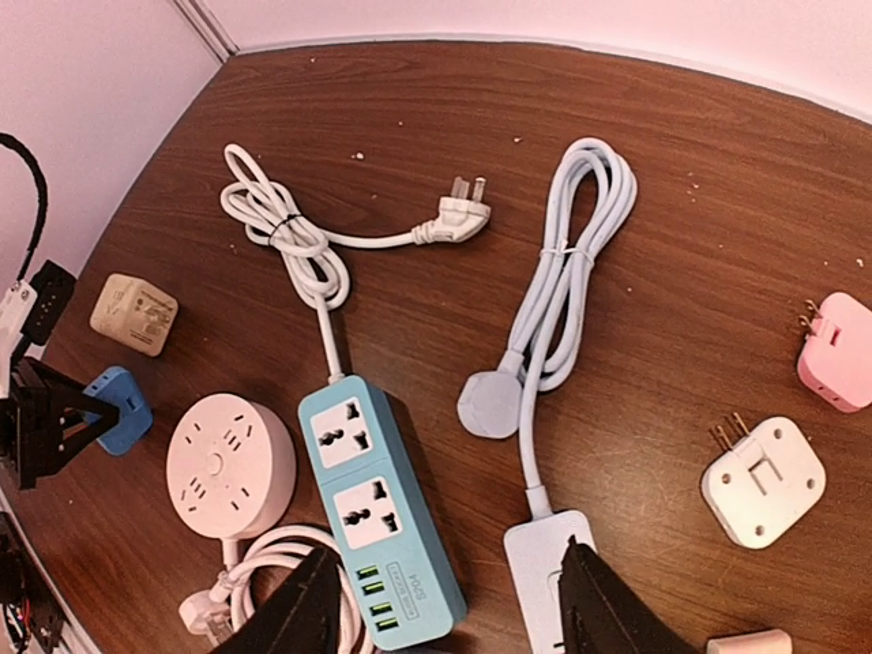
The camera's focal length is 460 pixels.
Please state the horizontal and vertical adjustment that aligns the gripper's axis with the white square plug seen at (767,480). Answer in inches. 6.8 inches to the right / 2.7 inches down.
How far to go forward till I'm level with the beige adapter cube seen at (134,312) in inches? About 9.6 inches.
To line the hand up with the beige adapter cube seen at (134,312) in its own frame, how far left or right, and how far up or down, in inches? 10.4 inches to the left / 1.5 inches down.
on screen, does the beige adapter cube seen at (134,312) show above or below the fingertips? Above.
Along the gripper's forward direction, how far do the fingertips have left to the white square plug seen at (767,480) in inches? About 3.3 inches.
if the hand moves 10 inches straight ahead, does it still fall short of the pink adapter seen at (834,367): Nope.
